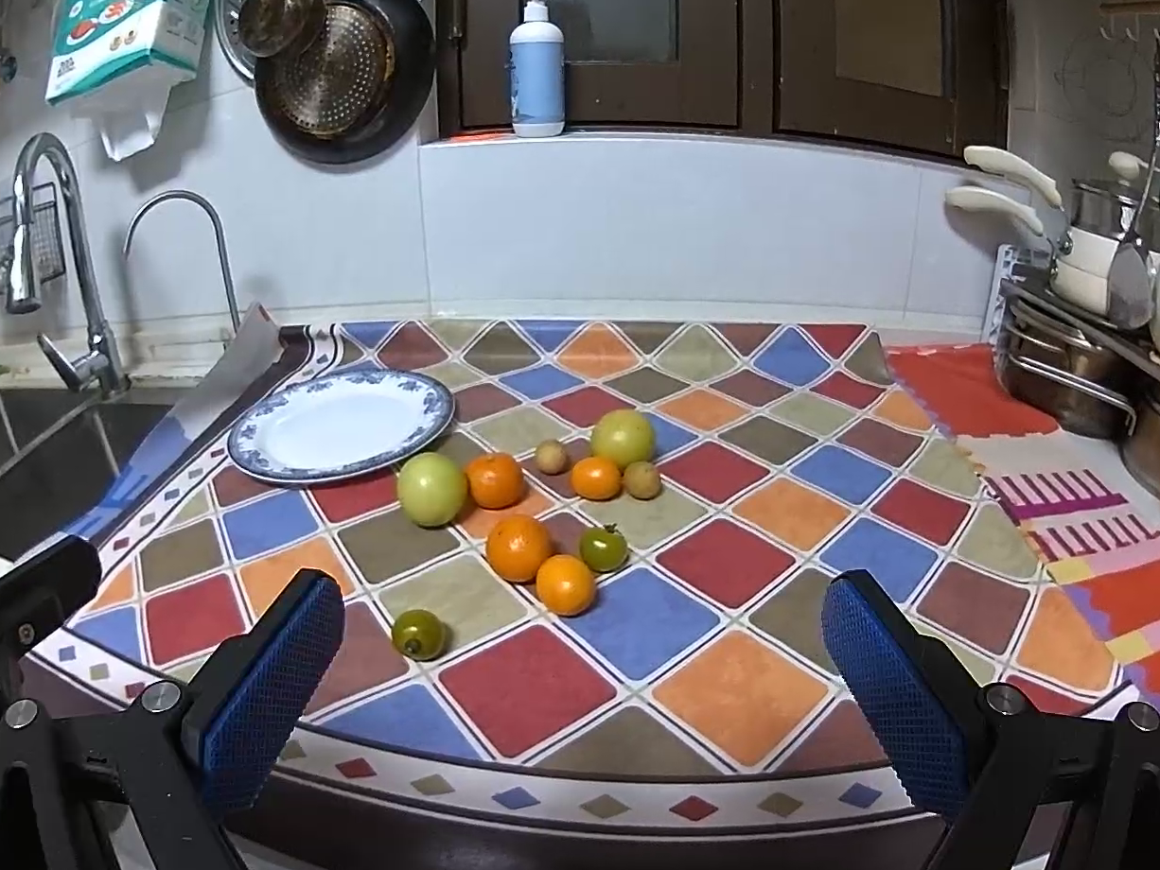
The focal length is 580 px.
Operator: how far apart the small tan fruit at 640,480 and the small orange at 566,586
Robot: approx 12.5 cm
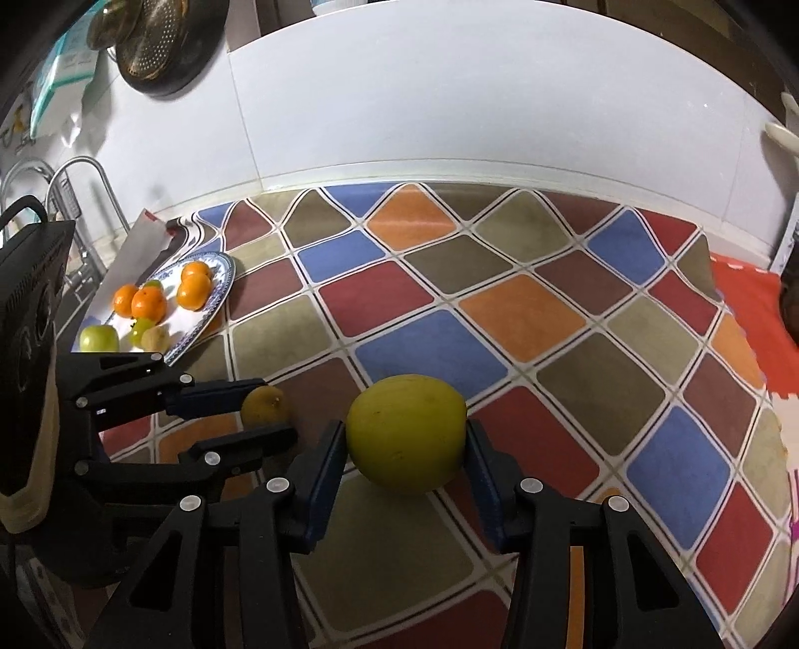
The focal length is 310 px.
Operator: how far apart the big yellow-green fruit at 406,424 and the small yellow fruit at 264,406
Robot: approx 8.1 cm
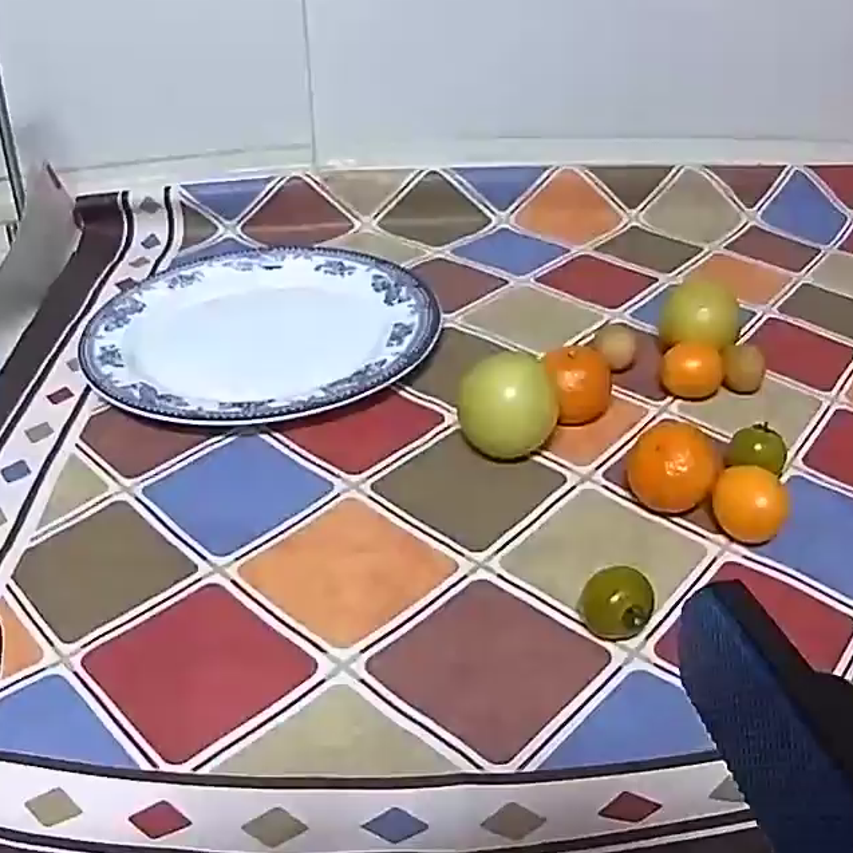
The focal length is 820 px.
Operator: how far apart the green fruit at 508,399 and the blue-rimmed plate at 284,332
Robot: approx 18.0 cm
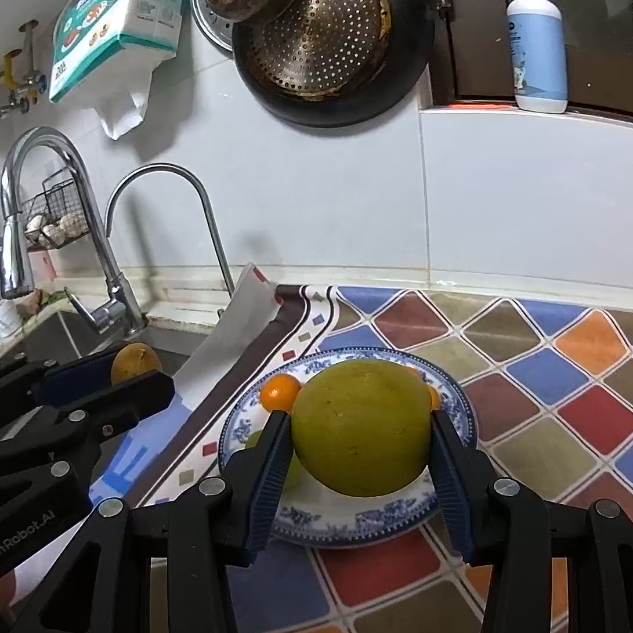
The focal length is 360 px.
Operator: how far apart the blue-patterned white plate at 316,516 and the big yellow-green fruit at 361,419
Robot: approx 16.8 cm
